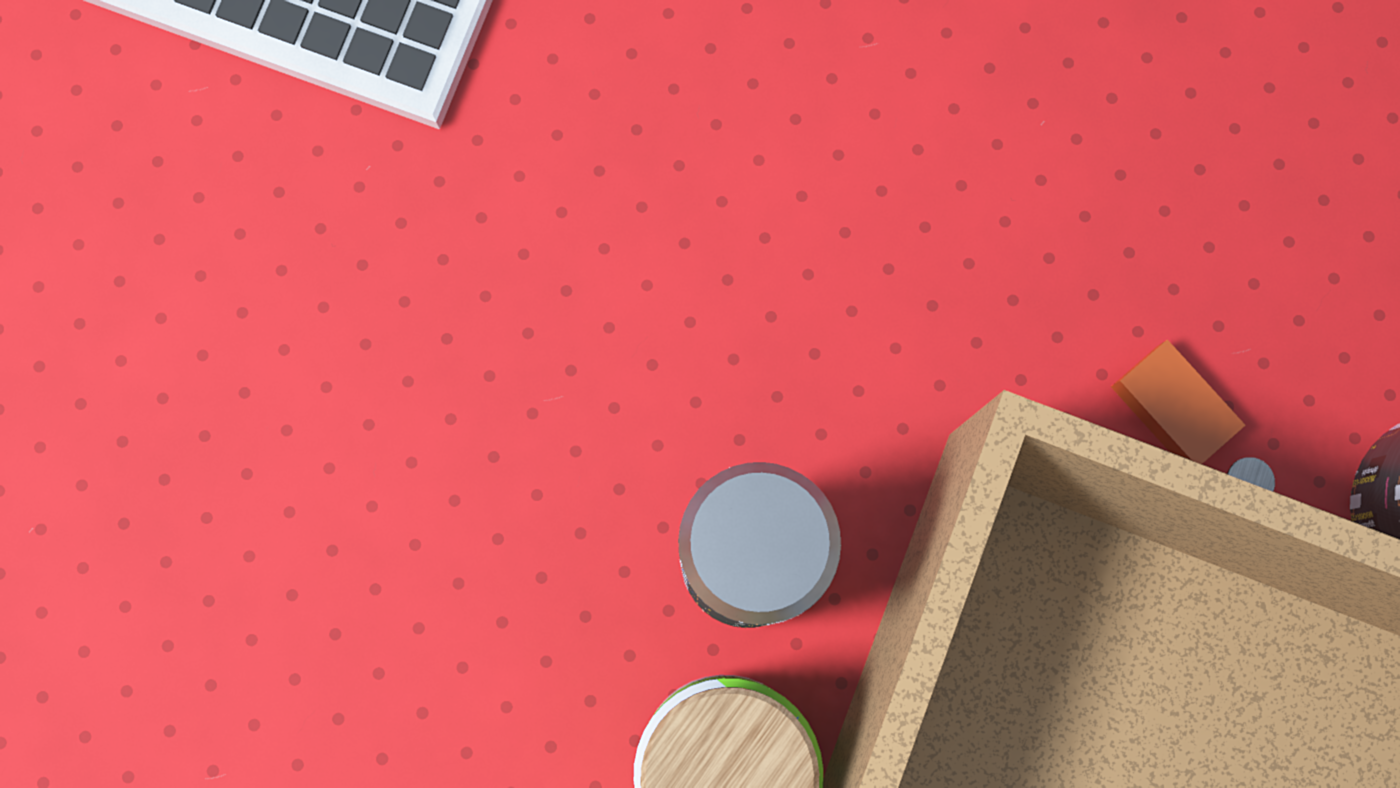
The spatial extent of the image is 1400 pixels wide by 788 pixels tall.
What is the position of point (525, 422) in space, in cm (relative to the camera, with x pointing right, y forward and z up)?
(-7.1, 67.2, -1.2)

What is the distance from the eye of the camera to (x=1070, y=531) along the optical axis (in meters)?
0.663

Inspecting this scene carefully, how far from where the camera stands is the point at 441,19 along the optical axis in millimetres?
680

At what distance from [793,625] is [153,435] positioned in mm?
272

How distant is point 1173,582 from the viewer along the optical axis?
25.97 inches

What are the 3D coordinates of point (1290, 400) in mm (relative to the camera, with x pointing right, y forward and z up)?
(243, 674, -3)

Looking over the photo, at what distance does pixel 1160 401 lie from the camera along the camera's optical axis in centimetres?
65.8

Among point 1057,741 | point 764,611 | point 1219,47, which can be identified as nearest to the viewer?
point 764,611

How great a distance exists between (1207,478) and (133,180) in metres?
0.445

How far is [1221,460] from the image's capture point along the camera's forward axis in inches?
26.39

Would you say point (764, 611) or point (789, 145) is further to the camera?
point (789, 145)

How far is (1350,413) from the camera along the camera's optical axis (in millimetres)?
673

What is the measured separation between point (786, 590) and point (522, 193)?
23.9 centimetres

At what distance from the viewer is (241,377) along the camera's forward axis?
67.4cm

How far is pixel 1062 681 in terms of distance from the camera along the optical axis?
0.654 m

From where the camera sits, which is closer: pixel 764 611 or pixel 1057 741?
pixel 764 611

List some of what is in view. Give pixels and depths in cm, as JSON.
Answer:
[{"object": "block", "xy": [1177, 404], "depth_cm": 65.8}]

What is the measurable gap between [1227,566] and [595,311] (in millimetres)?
274
